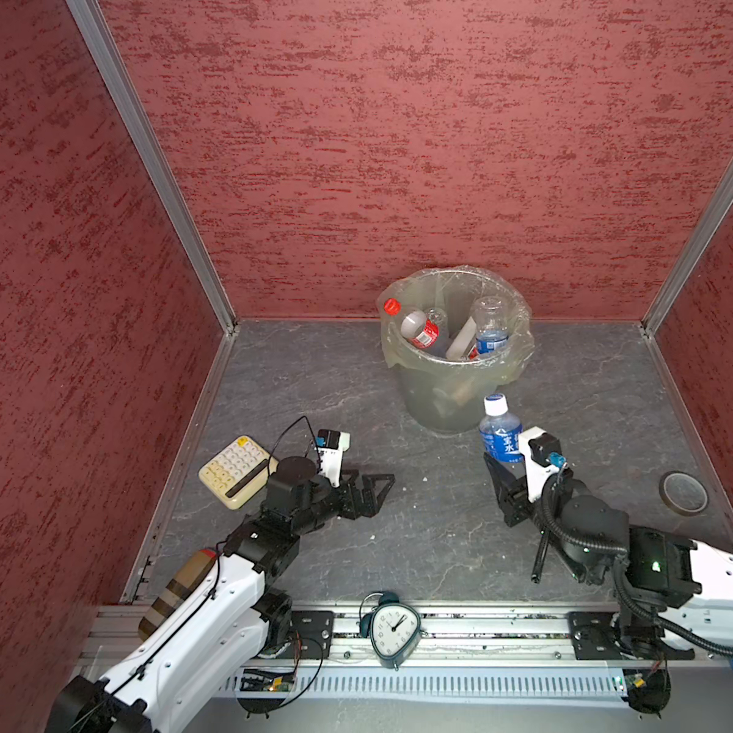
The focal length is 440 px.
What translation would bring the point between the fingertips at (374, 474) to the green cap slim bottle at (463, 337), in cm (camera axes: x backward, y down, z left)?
-12.8, -26.3, -17.7
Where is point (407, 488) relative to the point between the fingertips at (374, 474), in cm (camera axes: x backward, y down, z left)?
-11.1, 5.6, -5.8
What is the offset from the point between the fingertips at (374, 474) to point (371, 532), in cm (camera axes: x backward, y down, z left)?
-5.1, 12.7, 1.3
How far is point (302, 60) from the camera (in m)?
0.770
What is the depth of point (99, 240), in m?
0.780
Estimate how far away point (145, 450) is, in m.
0.911
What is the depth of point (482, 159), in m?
0.900
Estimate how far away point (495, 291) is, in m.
0.923
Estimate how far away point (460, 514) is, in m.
0.901
